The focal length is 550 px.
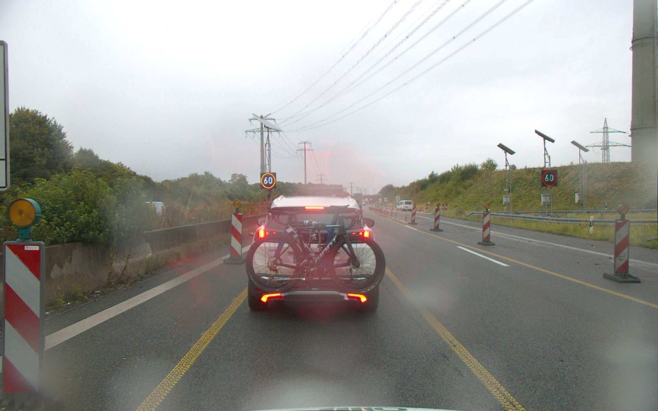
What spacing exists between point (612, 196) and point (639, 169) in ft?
16.6

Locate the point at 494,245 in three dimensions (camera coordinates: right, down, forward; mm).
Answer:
(5788, 1505, 20068)

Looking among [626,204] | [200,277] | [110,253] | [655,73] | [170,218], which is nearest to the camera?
[110,253]

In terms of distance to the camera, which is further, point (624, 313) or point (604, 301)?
point (604, 301)

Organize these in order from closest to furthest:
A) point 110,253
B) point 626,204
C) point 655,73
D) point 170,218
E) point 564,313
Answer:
point 564,313
point 110,253
point 170,218
point 626,204
point 655,73

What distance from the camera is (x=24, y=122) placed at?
792 cm

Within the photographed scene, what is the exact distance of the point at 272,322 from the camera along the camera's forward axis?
246 inches

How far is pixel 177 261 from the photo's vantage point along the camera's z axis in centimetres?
1307

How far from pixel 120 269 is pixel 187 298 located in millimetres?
2284

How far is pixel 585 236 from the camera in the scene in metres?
25.2

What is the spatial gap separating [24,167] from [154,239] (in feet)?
14.6

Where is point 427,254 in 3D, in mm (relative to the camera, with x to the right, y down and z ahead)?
(2731, 1463, 16222)

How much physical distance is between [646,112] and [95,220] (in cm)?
8392

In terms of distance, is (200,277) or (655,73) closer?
(200,277)

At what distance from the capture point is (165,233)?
42.8ft

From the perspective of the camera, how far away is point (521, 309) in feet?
26.4

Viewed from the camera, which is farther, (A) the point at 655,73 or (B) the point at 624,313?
(A) the point at 655,73

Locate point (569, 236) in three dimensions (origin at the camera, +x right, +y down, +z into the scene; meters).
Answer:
(10.79, 1.50, 25.41)

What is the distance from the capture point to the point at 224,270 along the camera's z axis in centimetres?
1306

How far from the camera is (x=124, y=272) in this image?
10.1m

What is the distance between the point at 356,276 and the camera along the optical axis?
22.0 ft

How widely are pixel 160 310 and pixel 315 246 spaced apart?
8.00ft

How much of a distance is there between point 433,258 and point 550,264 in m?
2.97
